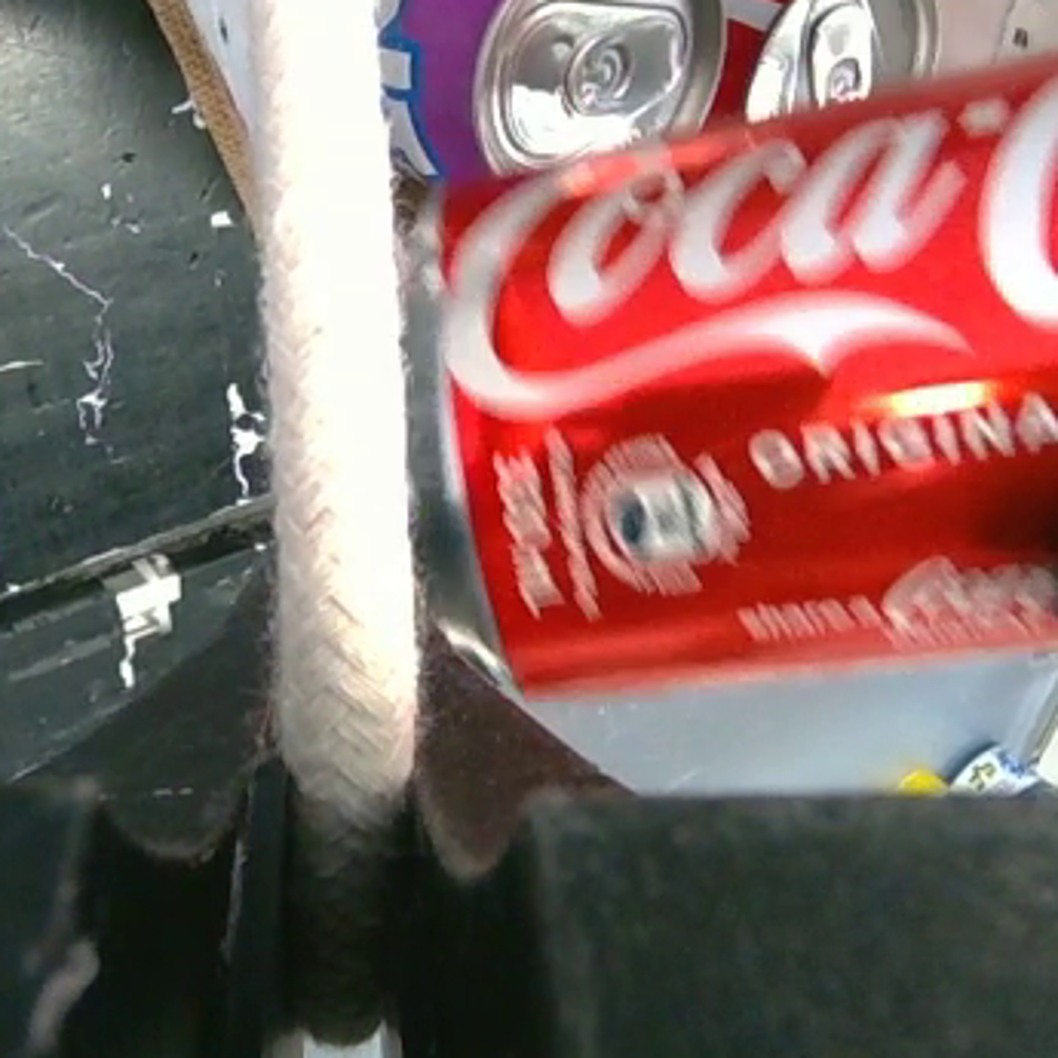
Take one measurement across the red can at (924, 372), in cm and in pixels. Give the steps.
Physical size: about 5.5 cm
Edge pixels: (882, 96), (967, 647)
Size in pixels = sqrt((967 - 882)^2 + (647 - 96)^2) = 558 px
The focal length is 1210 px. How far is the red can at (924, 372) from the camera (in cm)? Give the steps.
Distance from the camera = focal length * physical size / size in pixels = 1210 * 5.5 / 558 = 11.9 cm
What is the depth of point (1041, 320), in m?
0.105
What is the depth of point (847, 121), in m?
0.121
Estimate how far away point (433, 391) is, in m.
0.123
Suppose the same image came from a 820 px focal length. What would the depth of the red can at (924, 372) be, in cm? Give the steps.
Distance from the camera = focal length * physical size / size in pixels = 820 * 5.5 / 558 = 8.1 cm
